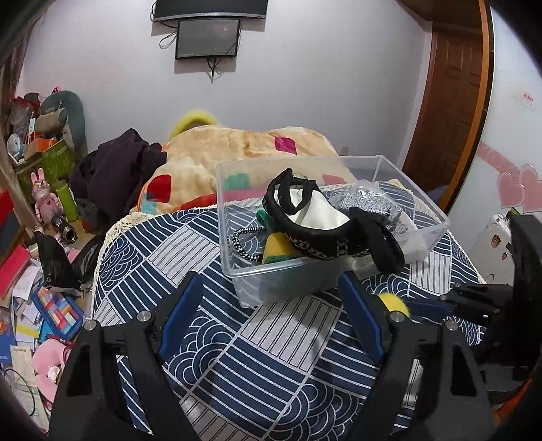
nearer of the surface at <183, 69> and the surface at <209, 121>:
surface at <183, 69>
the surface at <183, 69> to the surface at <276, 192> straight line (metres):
1.412
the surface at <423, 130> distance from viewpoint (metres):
1.615
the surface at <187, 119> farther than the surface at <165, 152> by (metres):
0.646
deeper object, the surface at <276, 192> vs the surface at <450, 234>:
surface at <450, 234>
